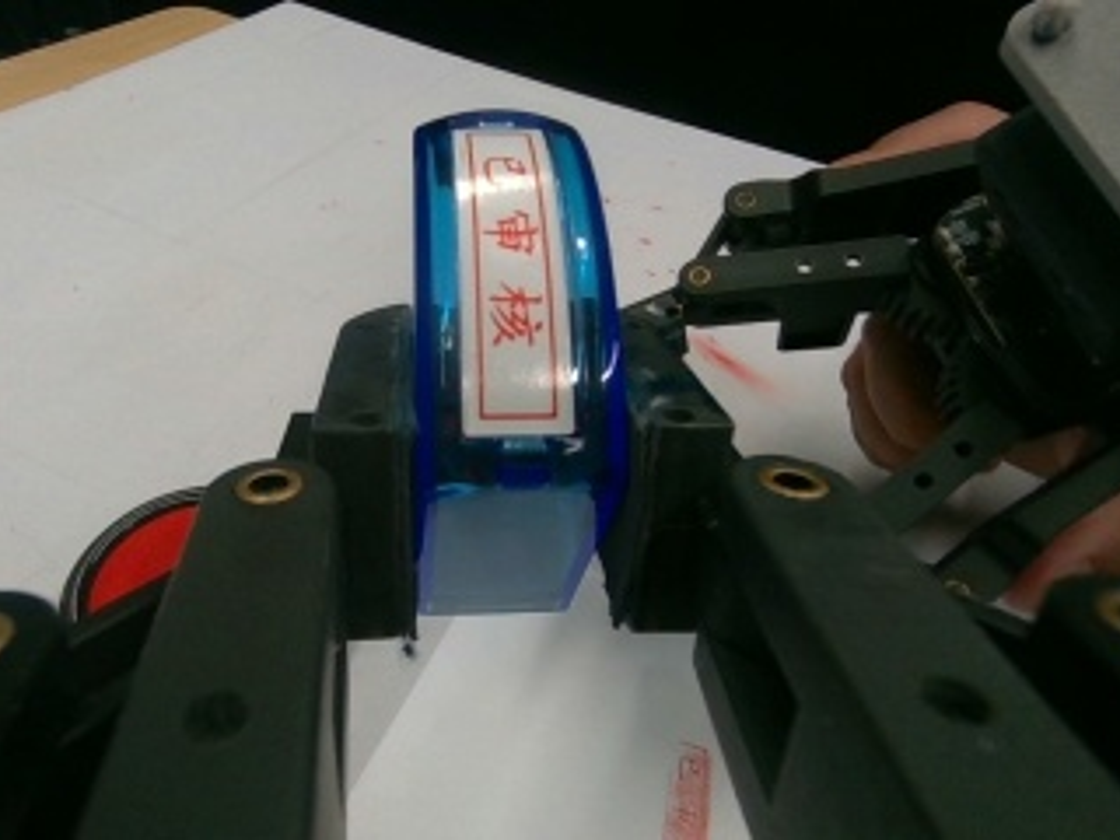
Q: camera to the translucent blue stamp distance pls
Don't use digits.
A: nine centimetres
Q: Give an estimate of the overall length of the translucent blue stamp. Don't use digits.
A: seven centimetres
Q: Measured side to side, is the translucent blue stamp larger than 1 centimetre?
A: yes
